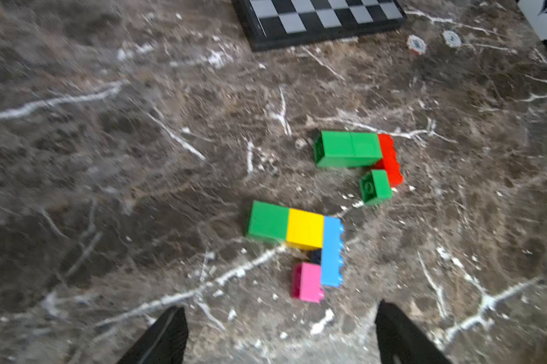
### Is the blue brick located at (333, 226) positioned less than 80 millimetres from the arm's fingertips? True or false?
false

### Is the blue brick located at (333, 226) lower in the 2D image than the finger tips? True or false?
false

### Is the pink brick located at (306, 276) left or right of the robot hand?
right

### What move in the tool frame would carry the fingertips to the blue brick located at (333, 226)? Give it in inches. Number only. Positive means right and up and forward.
[2.3, -3.7, 6.4]

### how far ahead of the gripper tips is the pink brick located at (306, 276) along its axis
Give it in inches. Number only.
4.8

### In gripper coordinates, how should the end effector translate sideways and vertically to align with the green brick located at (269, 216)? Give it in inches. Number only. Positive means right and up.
[-0.3, -3.1]

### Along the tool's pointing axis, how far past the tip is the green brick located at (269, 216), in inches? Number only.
6.2

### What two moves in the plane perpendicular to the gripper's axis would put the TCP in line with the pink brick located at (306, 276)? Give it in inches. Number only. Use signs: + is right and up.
[1.1, -4.7]

